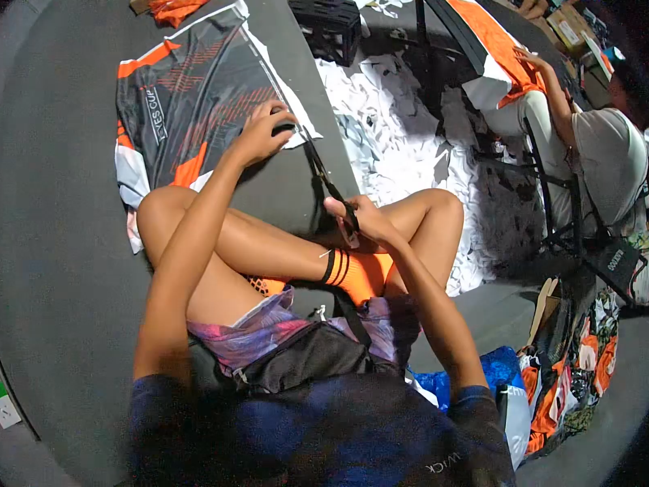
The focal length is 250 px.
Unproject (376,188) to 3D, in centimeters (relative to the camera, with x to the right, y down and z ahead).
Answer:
(17.8, -18.6, 82.7)

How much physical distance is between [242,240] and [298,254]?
0.10m

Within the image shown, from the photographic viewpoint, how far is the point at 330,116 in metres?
0.50

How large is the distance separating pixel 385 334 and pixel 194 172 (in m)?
0.48

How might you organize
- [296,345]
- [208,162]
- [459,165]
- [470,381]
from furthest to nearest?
[459,165]
[208,162]
[296,345]
[470,381]

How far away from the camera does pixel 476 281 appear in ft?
3.01

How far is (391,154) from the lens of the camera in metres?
0.85

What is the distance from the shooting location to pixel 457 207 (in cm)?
47.0

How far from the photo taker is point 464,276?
3.021ft

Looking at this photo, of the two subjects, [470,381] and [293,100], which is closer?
[470,381]

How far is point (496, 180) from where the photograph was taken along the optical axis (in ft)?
3.06

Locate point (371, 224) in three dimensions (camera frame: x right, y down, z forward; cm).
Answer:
(7.2, -2.9, 38.1)

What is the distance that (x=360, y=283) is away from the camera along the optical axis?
45.7cm

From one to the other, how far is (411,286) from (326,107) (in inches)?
15.95

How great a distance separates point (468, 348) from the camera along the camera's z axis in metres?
0.31

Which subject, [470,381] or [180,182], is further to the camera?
[180,182]

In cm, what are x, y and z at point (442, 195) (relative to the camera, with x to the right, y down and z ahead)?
(24.8, -10.1, 47.6)

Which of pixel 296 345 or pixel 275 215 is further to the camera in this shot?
pixel 275 215

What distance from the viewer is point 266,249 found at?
392 mm

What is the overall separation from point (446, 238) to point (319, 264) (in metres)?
0.26

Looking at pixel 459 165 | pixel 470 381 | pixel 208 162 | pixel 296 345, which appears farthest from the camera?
pixel 459 165

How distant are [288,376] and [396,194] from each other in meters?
0.69

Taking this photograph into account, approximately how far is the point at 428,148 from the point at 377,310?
2.493ft
